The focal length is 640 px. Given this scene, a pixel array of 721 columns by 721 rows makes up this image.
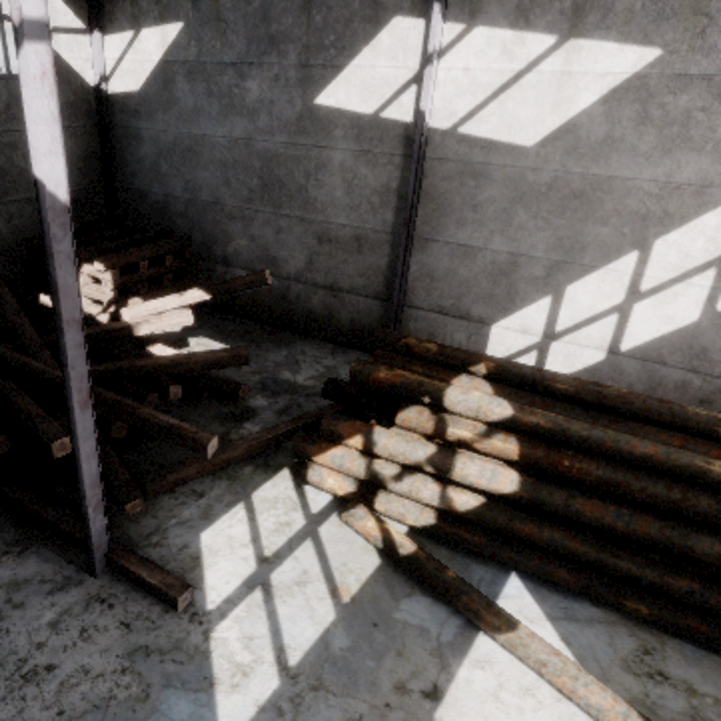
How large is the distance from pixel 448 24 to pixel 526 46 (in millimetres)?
1304

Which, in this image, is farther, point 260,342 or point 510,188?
point 260,342

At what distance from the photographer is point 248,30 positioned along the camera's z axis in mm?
12699

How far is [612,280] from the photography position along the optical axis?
11200 millimetres

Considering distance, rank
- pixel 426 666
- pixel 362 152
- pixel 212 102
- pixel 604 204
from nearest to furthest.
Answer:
pixel 426 666 → pixel 604 204 → pixel 362 152 → pixel 212 102

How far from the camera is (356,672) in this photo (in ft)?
20.1

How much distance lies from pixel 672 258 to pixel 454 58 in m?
4.61

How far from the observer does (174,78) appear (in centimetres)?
1377

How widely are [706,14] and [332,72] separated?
5.58 meters

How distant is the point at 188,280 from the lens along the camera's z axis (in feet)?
47.9

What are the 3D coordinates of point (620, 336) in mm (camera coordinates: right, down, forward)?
(4100, -305, 11391)

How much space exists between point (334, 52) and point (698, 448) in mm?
8869

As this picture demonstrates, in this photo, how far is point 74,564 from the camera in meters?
6.91

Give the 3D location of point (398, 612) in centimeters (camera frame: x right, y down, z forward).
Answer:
(39, 279, 695)

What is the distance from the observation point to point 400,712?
227 inches

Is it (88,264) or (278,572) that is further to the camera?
(88,264)

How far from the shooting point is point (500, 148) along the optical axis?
1136 cm

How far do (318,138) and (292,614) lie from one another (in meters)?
9.17

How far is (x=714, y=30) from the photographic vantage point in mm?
9789

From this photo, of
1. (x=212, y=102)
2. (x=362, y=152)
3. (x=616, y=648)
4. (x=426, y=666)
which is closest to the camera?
(x=426, y=666)

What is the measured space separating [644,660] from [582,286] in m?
6.28

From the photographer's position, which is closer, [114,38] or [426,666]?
[426,666]

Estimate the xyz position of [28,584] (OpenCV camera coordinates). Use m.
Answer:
(-3.76, 2.53, 6.52)
